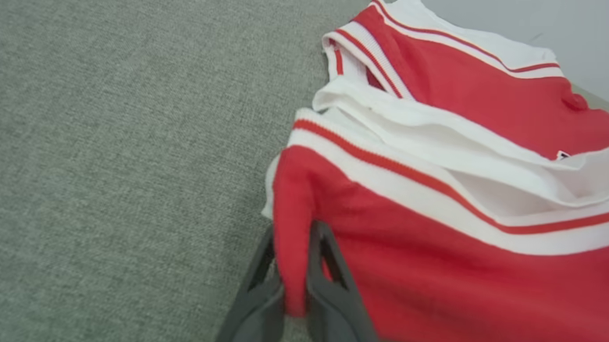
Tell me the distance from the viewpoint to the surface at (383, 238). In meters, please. 0.112 m
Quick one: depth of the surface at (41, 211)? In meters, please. 0.106 m
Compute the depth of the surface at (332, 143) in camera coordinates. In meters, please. 0.114 m
